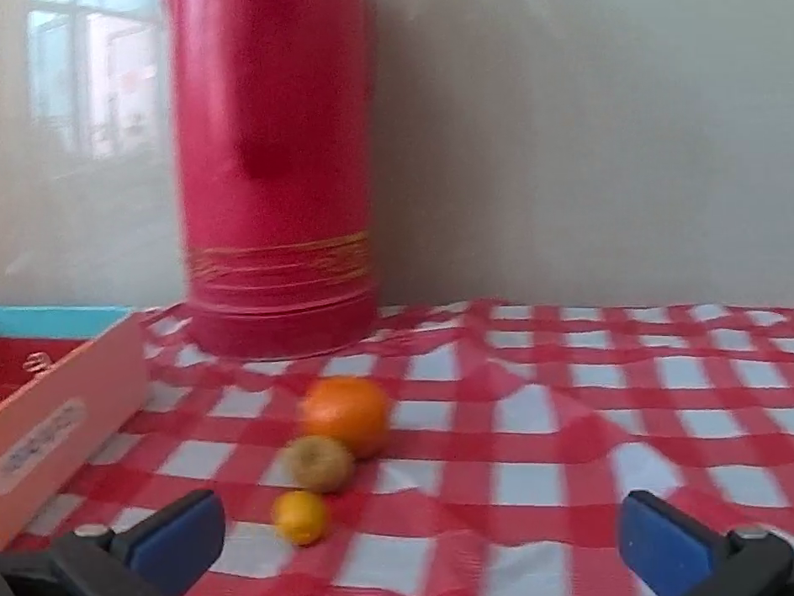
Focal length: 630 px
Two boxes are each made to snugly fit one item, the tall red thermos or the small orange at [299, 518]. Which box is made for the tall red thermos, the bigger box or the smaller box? the bigger box
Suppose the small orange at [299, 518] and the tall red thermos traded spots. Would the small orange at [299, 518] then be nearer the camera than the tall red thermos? no
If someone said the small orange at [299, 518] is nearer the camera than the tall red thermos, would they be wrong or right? right
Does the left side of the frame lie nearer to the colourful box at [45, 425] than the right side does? yes
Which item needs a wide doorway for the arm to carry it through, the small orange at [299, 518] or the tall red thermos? the tall red thermos
